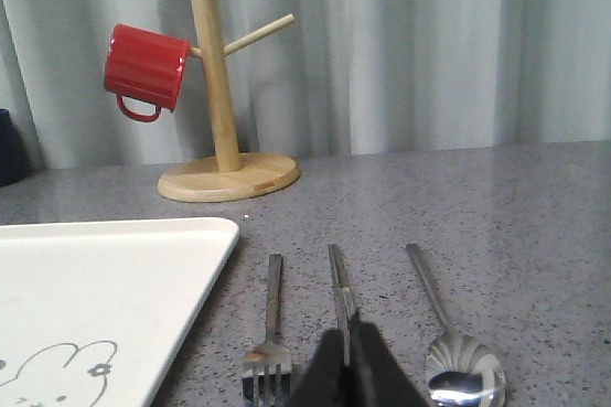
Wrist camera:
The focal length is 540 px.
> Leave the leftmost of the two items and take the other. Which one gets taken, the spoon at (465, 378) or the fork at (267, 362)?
The spoon
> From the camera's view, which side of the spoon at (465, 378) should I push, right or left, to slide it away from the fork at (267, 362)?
Left
